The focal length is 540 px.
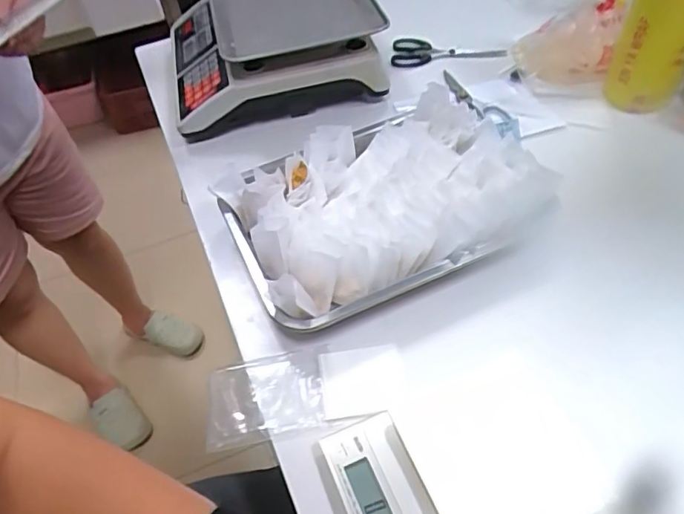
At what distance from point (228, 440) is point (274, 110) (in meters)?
0.512

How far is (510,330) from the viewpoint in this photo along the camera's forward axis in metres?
0.569

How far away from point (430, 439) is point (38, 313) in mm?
1053

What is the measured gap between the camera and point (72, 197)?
1.164m

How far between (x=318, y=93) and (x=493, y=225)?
1.196ft

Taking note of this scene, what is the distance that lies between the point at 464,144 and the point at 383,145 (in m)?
0.101

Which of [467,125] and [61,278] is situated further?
[61,278]

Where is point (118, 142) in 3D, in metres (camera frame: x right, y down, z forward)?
(-1.026, -0.526, 2.500)

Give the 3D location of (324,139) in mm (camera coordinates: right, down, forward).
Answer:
(-22, -146, 676)

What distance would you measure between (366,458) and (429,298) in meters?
0.188

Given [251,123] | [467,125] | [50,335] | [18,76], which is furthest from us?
[50,335]

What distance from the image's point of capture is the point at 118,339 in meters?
1.668

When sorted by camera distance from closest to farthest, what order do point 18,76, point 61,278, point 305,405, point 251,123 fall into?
point 305,405 → point 251,123 → point 18,76 → point 61,278

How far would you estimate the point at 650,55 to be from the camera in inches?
27.24

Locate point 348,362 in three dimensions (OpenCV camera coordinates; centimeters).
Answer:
(0.6, 10.7, 55.7)

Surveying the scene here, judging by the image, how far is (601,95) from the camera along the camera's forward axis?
79.1 cm

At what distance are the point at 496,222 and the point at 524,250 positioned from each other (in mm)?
43

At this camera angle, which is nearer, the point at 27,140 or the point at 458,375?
the point at 458,375

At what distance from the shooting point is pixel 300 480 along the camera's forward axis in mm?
496

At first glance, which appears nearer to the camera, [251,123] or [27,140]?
[251,123]

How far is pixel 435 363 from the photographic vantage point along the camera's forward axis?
0.542 m

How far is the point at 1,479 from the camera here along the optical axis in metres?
0.273

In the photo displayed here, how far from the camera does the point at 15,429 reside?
0.955ft
